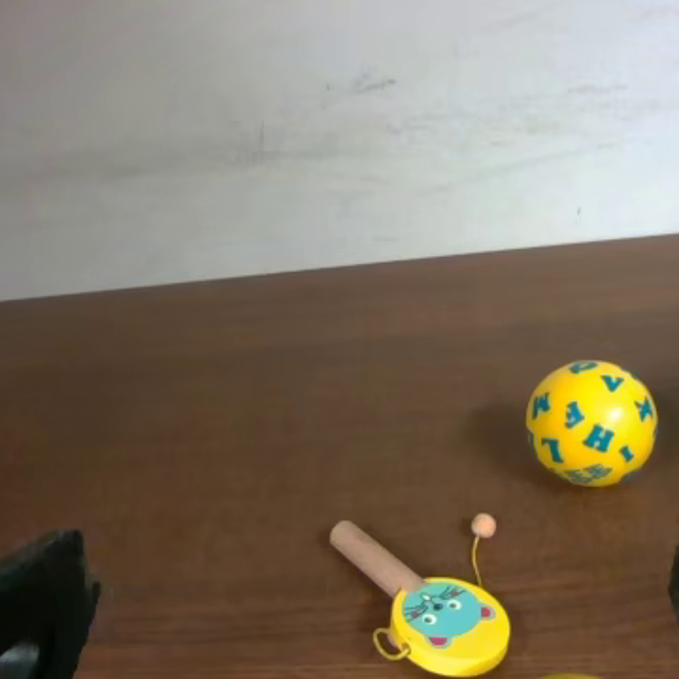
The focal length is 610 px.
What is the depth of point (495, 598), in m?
0.28
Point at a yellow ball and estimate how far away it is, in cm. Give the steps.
Pixel: (589, 417)
Edges: (527, 423), (657, 423)
Size in pixels = 657 - 527 = 130 px
True size ≈ 6.4 cm
Distance from the camera = focal length * true size / size in pixels = 610 * 6.4 / 130 = 30.0 cm
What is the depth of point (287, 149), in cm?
56.3
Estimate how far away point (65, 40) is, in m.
0.52
